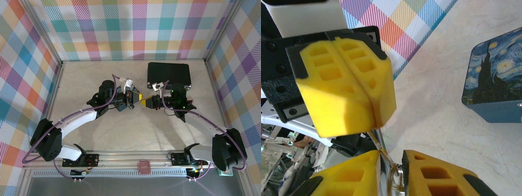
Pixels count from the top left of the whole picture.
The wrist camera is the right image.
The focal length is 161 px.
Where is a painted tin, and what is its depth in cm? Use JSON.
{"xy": [497, 82], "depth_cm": 22.8}
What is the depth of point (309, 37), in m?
0.112
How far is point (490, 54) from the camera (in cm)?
26.2
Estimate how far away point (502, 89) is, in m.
0.217
